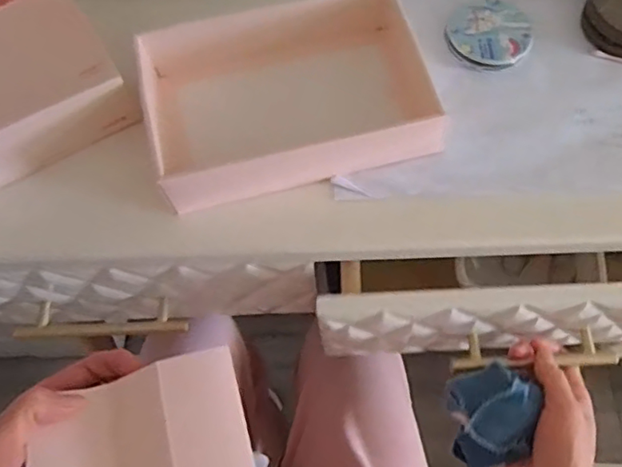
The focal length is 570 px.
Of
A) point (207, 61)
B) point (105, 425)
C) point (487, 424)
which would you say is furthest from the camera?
point (207, 61)

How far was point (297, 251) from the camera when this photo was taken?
41.9 centimetres

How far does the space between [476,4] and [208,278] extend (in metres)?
0.317

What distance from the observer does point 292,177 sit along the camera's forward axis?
41.1 cm

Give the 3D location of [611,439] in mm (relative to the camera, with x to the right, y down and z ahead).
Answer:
(576, 395, 1039)

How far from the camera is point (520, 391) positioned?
406 millimetres

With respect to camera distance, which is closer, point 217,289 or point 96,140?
point 96,140

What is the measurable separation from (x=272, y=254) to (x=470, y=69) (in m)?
0.215

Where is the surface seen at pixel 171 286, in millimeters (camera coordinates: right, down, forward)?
(-111, 43, 481)

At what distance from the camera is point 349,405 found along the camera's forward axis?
23.51 inches

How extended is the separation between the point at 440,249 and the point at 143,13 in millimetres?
313

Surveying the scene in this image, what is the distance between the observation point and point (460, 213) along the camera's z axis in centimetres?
40.6

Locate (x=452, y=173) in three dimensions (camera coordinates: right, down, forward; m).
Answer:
(0.105, -0.045, 0.413)

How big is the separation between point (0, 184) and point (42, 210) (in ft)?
0.145

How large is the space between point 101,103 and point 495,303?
314 millimetres

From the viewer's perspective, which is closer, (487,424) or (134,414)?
(134,414)

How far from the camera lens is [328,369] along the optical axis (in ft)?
2.106

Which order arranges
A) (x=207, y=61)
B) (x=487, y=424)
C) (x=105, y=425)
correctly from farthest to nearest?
(x=207, y=61)
(x=487, y=424)
(x=105, y=425)

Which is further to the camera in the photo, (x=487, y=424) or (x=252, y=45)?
(x=252, y=45)

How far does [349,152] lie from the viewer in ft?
1.322

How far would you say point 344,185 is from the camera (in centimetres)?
41.7

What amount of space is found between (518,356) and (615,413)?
0.782m

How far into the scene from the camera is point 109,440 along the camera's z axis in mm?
359
